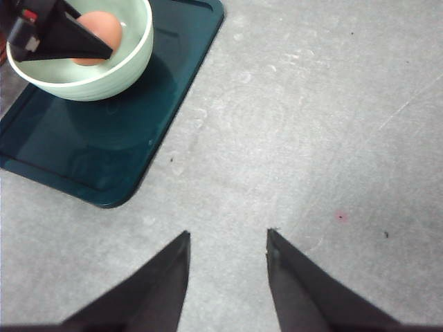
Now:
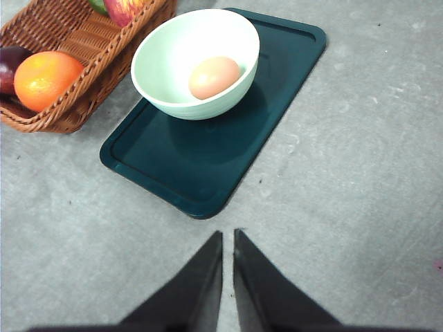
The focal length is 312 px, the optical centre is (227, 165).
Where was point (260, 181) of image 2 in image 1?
[171, 160]
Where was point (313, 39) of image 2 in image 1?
[211, 10]
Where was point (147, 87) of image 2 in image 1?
[31, 69]
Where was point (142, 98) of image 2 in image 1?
[29, 83]
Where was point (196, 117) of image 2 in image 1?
[91, 99]
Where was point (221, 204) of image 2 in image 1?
[132, 188]
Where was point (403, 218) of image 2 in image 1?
[306, 177]
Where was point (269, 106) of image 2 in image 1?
[173, 81]
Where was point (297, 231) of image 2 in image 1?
[212, 204]
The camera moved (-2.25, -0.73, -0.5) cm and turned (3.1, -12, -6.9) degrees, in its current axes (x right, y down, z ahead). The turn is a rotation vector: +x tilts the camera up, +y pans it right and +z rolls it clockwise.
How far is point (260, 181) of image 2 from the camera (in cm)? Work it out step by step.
In image 1: (171, 160)
Lens distortion: small
With the camera's turn undone = (171, 160) rotated by (-3.1, 12, 6.9) degrees = (237, 174)
Parallax in x = 237 − 260 = -23 px
Pixels from centre = 237 − 227 = 10 px
Depth = (focal length × move right − pixels from centre × move ahead) ÷ parallax = (312 × (-2.25) − 10 × (-0.5)) ÷ (-23) = (-702 − (-5)) ÷ (-23) = -697 ÷ (-23) = 30.3 cm
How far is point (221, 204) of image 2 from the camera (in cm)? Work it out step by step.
In image 1: (132, 188)
Lens distortion: small
With the camera's turn undone = (132, 188) rotated by (-3.1, 12, 6.9) degrees = (197, 196)
Parallax in x = 197 − 221 = -24 px
Pixels from centre = 197 − 227 = -30 px
Depth = (focal length × move right − pixels from centre × move ahead) ÷ parallax = (312 × (-2.25) − (-30) × (-0.5)) ÷ (-24) = (-702 − 15) ÷ (-24) = -717 ÷ (-24) = 29.9 cm
